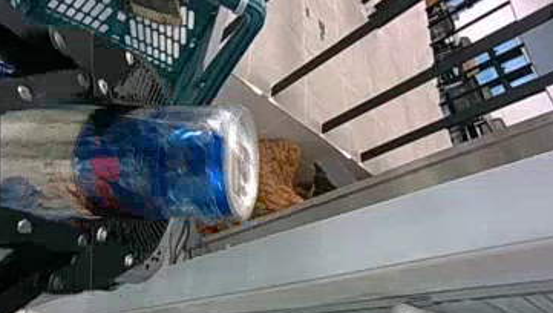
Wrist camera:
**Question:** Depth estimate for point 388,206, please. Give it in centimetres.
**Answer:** The depth is 20.2 cm.

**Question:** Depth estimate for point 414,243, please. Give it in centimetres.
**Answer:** The depth is 18.3 cm.

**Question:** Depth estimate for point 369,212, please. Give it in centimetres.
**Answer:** The depth is 21.0 cm.

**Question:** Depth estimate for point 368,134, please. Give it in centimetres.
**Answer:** The depth is 168.4 cm.

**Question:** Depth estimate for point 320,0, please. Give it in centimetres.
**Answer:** The depth is 193.4 cm.

